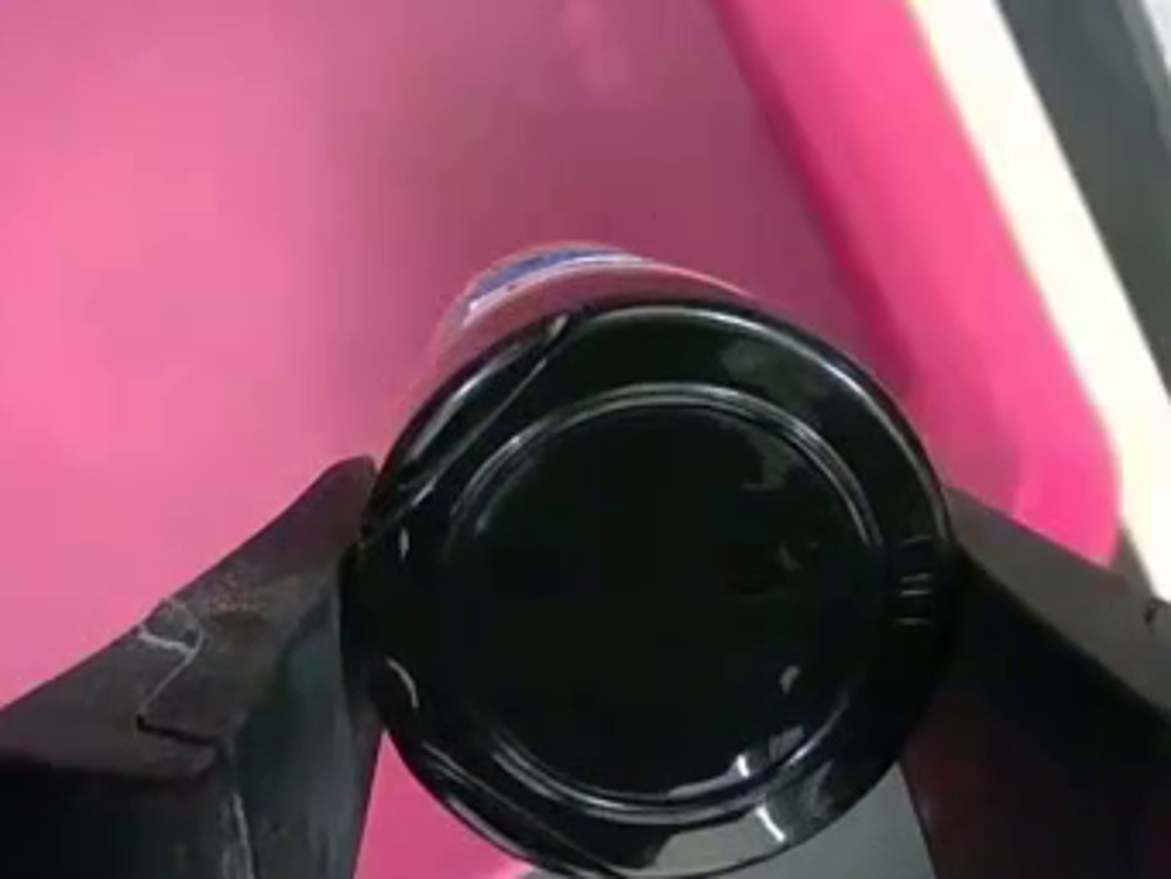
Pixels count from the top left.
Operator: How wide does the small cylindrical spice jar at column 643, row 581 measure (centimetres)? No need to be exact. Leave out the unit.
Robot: 5
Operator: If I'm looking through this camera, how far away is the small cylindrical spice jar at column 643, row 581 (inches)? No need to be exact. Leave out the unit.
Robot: 3
